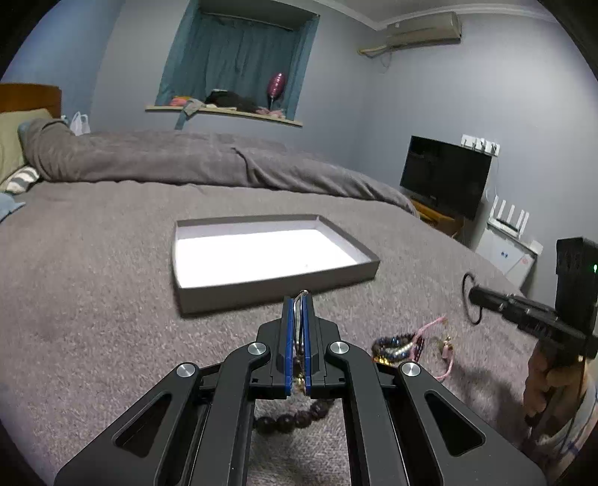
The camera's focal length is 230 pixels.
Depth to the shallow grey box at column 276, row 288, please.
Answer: 26.4 centimeters.
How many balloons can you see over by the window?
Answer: Just one.
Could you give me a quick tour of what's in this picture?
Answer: This is a bedroom with pale walls and a large bed covered in grey bedding. A curtained window with things piled on its sill is at the back, and a television and a wall-mounted air conditioner are on the right. A dark gripper reaches in from the bottom, and a hand holds another dark device at the right edge.
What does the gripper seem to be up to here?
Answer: Picking up beaded jewellery, perhaps to box it.
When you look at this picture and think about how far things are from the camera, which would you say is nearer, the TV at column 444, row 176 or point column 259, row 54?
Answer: The TV at column 444, row 176, by the look of it.
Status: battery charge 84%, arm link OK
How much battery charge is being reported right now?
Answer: The battery charge is reported at 84%.
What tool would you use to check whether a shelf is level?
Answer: A spirit level.
